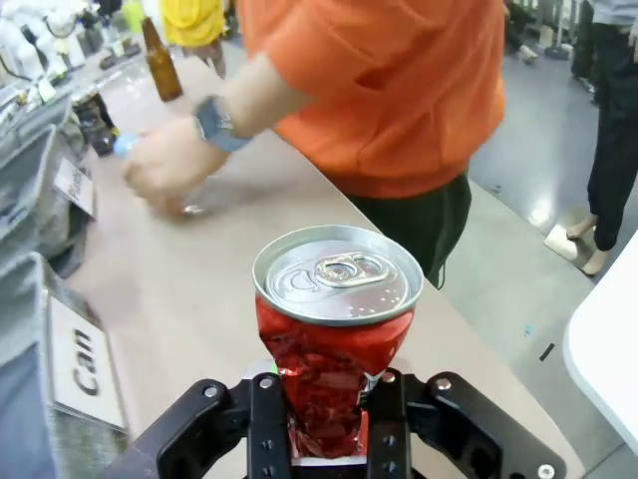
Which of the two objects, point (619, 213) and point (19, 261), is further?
point (619, 213)

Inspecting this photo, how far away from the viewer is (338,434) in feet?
0.34

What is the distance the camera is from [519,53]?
9.087 feet

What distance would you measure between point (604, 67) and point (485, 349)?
46.46 inches

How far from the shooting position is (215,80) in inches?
28.93

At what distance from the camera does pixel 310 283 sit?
0.325 ft

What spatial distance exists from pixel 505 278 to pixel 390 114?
1189 millimetres

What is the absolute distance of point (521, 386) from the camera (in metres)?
0.23

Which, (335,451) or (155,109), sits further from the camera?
(155,109)

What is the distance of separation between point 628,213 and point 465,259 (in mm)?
1026

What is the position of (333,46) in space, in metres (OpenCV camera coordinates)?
(0.013, -0.181, 0.294)

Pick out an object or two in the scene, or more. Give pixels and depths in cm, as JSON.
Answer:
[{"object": "red can", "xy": [331, 349], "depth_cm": 9.1}]

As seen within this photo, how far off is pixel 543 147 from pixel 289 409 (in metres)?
2.32

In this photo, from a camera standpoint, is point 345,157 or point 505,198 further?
point 505,198

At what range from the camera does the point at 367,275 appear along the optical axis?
10.1 centimetres

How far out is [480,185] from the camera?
5.596 feet

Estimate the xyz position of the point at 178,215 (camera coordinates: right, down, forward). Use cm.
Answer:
(-17.4, -3.9, 42.3)

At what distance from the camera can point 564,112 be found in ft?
6.92
